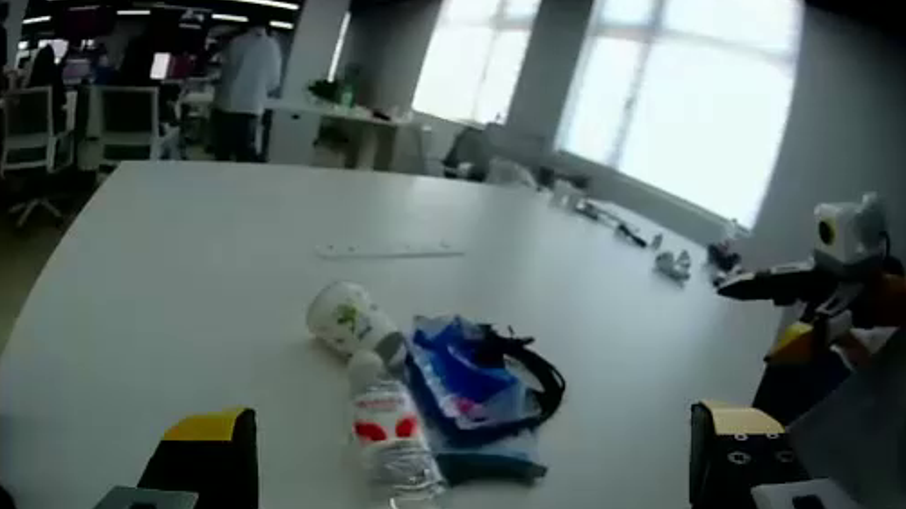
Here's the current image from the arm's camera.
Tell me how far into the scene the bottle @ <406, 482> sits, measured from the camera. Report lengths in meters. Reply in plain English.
The camera is separated from the bottle @ <406, 482> by 0.209 meters.
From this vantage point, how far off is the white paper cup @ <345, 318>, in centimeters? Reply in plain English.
Relative to the camera, the white paper cup @ <345, 318> sits at a depth of 35.1 centimeters.
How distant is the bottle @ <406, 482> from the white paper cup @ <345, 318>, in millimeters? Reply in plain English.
The actual distance between the white paper cup @ <345, 318> and the bottle @ <406, 482> is close to 181 millimeters.
